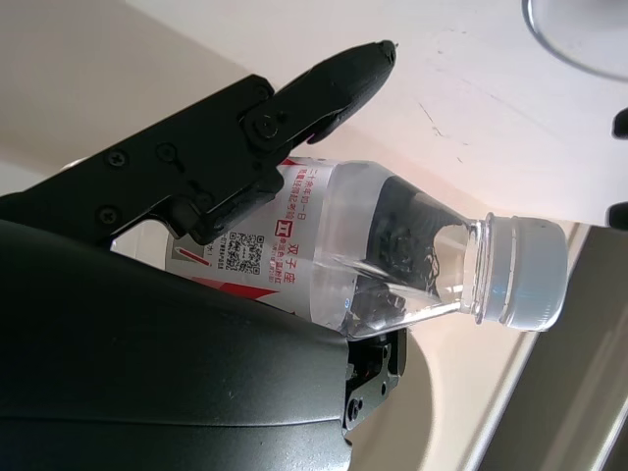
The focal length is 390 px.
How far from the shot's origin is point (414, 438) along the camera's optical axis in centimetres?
68.8

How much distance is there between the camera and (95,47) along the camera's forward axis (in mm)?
562

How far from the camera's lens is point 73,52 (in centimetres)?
56.0

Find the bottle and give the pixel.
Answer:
(392, 250)

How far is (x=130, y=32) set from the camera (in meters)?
0.561

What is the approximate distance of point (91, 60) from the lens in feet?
1.865

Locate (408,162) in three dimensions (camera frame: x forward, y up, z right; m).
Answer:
(0.672, 0.129, 0.151)

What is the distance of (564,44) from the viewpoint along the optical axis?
0.748 feet

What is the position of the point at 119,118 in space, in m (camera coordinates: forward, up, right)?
(0.611, 0.189, -0.324)

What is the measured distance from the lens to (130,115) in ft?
2.007

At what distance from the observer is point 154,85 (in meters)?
0.599
